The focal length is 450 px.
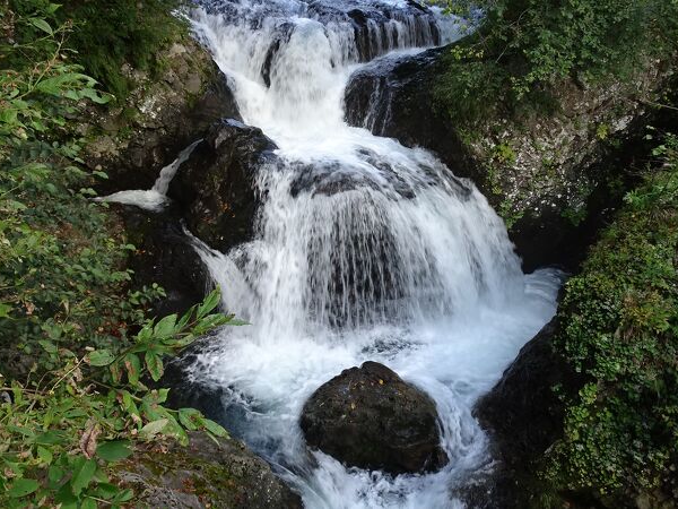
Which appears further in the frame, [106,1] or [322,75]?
[322,75]

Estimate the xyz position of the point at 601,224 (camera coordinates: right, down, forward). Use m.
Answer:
(4.88, -0.56, 8.49)

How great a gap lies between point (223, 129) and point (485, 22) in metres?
5.15

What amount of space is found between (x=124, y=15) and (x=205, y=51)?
2.07 meters

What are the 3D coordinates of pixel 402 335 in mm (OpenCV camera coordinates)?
(1007, 1277, 7159)

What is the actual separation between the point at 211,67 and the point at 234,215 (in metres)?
3.38

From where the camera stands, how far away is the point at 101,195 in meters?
7.25

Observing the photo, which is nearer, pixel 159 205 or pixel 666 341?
pixel 666 341

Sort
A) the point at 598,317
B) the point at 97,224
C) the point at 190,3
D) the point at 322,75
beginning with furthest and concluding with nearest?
1. the point at 322,75
2. the point at 190,3
3. the point at 598,317
4. the point at 97,224

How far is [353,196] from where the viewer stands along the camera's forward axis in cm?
712

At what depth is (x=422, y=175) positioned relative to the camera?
8.15m

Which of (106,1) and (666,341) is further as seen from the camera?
(106,1)

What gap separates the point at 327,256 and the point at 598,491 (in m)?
4.47

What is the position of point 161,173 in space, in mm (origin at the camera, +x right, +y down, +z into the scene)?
(-3086, -1400, 7783)

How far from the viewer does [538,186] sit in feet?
27.8

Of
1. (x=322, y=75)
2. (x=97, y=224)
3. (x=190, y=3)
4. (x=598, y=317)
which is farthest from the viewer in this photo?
(x=322, y=75)

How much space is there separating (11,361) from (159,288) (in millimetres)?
1116

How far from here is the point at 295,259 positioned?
7149 mm

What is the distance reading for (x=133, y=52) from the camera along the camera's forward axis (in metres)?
7.36

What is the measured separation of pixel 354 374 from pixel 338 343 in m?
1.49

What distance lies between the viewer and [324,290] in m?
7.15

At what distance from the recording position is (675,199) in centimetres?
559

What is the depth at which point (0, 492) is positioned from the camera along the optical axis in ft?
3.66
